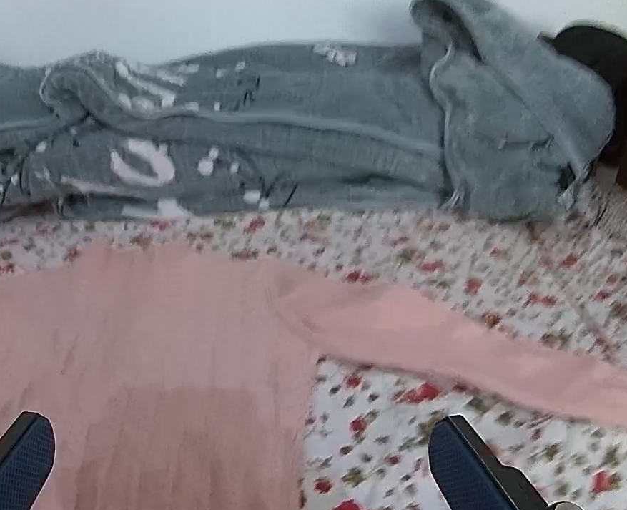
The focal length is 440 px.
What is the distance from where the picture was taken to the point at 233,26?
0.81 m

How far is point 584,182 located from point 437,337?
599 mm

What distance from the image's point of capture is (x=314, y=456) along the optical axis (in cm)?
28.5

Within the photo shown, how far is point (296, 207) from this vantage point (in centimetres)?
63.7

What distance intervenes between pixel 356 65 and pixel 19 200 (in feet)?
2.11

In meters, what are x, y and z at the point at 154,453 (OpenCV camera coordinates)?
(-0.110, 0.141, 0.276)

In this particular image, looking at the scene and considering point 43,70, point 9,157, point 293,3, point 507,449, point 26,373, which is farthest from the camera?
point 293,3

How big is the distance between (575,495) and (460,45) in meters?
0.64

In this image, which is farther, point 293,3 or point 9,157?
point 293,3

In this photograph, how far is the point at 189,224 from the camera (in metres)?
0.60

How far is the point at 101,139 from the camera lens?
57.5cm

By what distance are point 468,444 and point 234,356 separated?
30.1cm

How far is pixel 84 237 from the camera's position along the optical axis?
566 mm

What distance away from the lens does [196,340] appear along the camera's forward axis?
1.274 ft

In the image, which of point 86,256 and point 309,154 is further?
point 309,154

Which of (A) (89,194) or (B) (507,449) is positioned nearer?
(B) (507,449)

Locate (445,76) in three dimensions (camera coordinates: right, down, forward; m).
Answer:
(0.211, -0.275, 0.625)

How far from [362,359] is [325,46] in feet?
2.20

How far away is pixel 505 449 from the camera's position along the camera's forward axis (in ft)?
0.94

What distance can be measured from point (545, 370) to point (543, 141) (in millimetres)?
376

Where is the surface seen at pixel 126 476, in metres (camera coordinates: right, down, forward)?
(-0.127, 0.154, 0.259)

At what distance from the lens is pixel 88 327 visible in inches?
15.59

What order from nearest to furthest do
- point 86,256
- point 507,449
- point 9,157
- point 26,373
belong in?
point 507,449 → point 26,373 → point 86,256 → point 9,157
